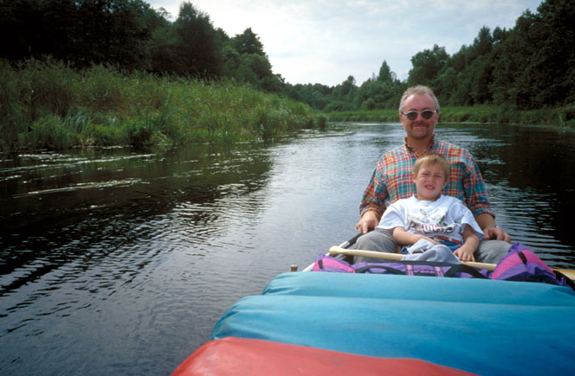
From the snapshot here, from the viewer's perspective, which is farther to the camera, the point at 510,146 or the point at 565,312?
the point at 510,146

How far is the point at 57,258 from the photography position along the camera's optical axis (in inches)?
139

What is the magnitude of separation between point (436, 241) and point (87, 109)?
11.9 meters

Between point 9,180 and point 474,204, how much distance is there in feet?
22.5

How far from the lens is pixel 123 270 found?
10.7 ft

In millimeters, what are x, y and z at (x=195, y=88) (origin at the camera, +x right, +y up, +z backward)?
(-3376, 3647, -15648)

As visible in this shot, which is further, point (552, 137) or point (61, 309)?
point (552, 137)

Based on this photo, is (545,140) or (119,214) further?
(545,140)

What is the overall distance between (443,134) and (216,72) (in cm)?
2979

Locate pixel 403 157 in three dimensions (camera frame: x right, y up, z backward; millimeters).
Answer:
(880, 230, -3226)

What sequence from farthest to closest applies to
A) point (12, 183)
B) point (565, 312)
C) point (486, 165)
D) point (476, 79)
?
point (476, 79) > point (486, 165) > point (12, 183) > point (565, 312)

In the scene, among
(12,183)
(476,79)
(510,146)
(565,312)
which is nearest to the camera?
(565,312)

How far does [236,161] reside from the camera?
9.53m

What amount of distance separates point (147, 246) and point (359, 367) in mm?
3100

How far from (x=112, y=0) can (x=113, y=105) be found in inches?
849

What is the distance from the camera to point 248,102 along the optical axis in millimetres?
17372

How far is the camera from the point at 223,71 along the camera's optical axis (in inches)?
1781

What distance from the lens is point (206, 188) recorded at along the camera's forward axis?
6.52m

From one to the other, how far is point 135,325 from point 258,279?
0.91 meters

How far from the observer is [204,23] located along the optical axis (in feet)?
142

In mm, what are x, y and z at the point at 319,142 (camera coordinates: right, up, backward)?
(1147, 1618, -15002)

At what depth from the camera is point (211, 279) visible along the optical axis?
10.0ft

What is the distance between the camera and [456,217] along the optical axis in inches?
105
